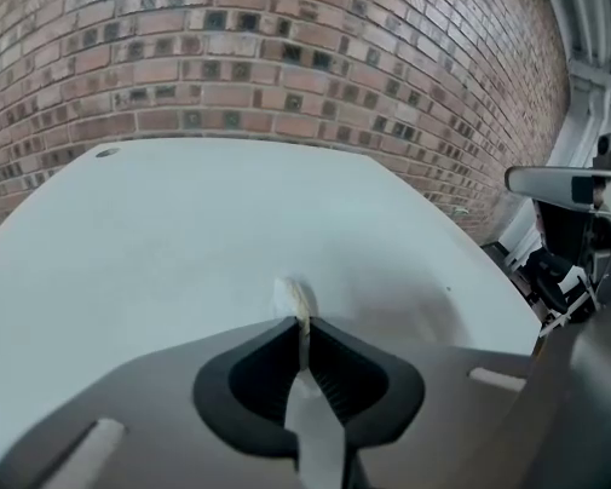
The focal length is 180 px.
Comparing the point at (381, 332) and the point at (332, 69), the more distant object is the point at (332, 69).
Comparing the point at (151, 312) and the point at (254, 96), the more distant object is the point at (254, 96).
Comparing the point at (364, 122) and the point at (202, 253), the more distant object is the point at (364, 122).
A straight line from the point at (364, 122) to the point at (254, 96) would be 33 centimeters long.
The distance from the camera to the point at (277, 65) is 31 centimeters.
